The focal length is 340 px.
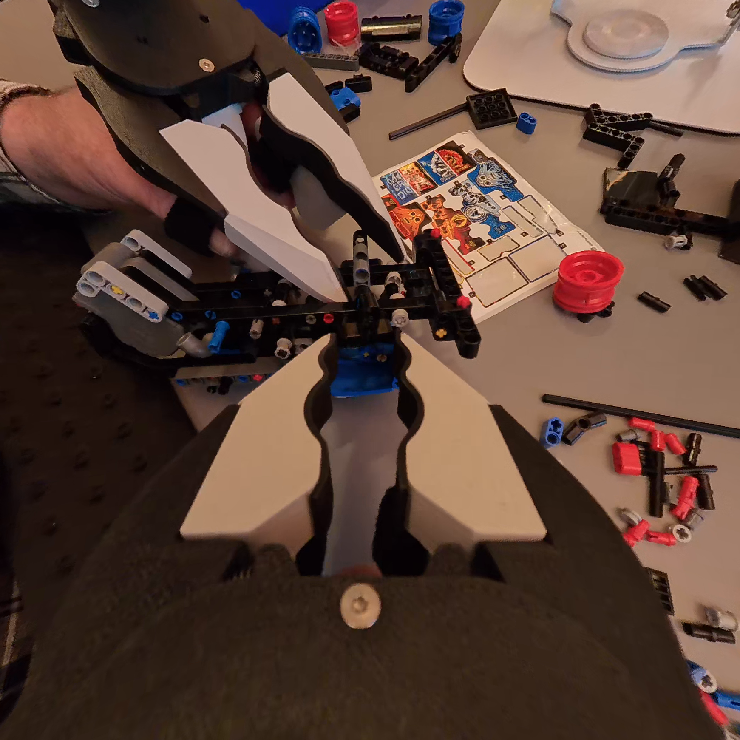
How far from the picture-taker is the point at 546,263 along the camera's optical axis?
220 mm

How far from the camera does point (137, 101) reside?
0.132m

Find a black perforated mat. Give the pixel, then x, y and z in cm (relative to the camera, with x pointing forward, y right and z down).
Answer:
[45, 402], at (19.1, -18.3, 1.8)

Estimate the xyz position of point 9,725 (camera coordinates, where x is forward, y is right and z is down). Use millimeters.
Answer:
(41, -44, 43)

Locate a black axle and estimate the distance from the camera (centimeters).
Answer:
(645, 415), 17.7 centimeters

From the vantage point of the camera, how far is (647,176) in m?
0.236

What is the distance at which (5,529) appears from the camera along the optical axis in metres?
0.167

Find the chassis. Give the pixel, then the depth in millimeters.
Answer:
(265, 314), 152 millimeters

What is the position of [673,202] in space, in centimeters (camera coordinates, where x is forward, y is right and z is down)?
(22.1, 19.4, -10.7)

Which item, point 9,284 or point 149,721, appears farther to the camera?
point 9,284

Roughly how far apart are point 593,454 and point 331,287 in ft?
0.512

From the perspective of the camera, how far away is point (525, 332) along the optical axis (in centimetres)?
20.5

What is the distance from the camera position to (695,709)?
0.044 metres

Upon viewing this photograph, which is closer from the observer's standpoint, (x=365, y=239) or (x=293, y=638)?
(x=293, y=638)

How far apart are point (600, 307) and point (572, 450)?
8.2 cm

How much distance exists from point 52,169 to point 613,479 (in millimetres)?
337

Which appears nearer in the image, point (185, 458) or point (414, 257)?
point (185, 458)

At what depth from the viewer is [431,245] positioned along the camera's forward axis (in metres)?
0.168

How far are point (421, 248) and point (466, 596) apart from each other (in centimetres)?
15.1

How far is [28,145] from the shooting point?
17.9 cm
